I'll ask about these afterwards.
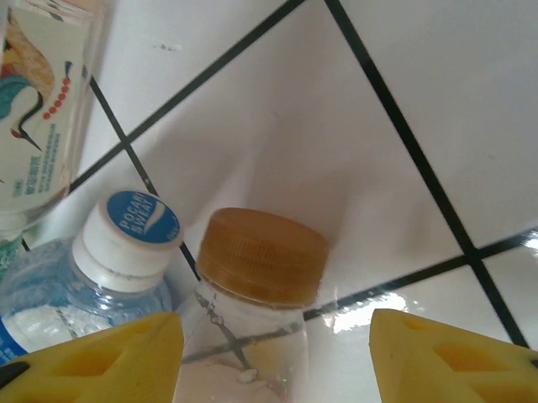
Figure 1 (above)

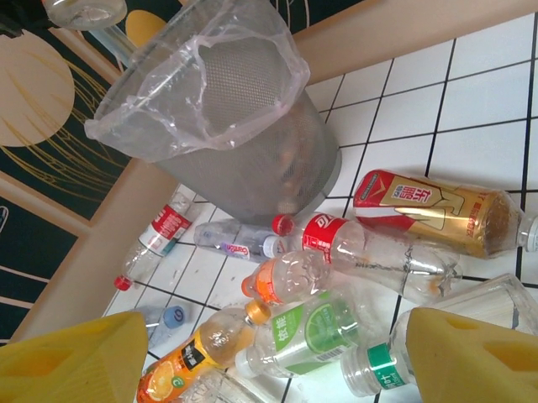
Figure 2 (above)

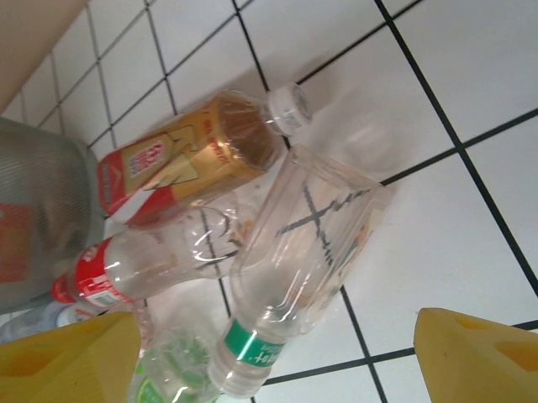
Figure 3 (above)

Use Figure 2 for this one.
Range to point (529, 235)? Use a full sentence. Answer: Point (529, 235) lies at roughly 26.8 centimetres from the camera.
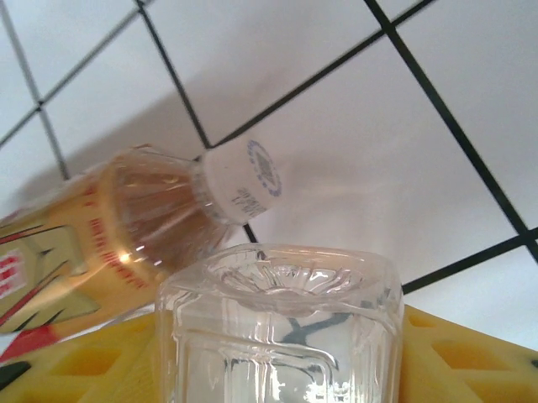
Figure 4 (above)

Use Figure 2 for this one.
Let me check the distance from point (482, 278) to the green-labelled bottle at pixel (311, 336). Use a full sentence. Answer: As the crow flies, point (482, 278) to the green-labelled bottle at pixel (311, 336) is 17.2 centimetres.
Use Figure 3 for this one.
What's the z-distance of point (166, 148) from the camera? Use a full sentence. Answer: As far as I can tell, point (166, 148) is 23.3 centimetres from the camera.
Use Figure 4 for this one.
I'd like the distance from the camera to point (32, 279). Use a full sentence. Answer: Point (32, 279) sits 12.6 centimetres from the camera.
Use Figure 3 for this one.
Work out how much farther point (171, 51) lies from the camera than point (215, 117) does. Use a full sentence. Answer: Taking point (215, 117) as the reference, point (171, 51) is farther away by 12.9 centimetres.
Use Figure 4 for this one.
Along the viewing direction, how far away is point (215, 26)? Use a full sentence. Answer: In camera coordinates, point (215, 26) has a depth of 17.3 centimetres.
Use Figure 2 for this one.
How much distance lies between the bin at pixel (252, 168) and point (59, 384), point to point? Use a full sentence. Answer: The segment joining the bin at pixel (252, 168) and point (59, 384) has a length of 37.6 centimetres.
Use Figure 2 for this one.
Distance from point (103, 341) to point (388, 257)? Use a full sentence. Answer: As the crow flies, point (388, 257) to point (103, 341) is 32.0 centimetres.
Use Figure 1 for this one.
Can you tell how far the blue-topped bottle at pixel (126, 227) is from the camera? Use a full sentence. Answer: The blue-topped bottle at pixel (126, 227) sits 10.0 centimetres from the camera.
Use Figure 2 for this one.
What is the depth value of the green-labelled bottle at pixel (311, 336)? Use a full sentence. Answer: Relative to the camera, the green-labelled bottle at pixel (311, 336) sits at a depth of 32.4 centimetres.
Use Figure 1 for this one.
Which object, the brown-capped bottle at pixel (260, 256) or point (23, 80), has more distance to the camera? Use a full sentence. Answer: Comparing point (23, 80) and the brown-capped bottle at pixel (260, 256), the more distant object is point (23, 80).
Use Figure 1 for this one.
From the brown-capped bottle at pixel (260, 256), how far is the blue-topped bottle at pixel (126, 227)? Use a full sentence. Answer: The distance separating the brown-capped bottle at pixel (260, 256) and the blue-topped bottle at pixel (126, 227) is roughly 4.3 centimetres.
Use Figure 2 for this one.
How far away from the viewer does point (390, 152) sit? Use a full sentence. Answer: The distance from the camera to point (390, 152) is 47.1 centimetres.
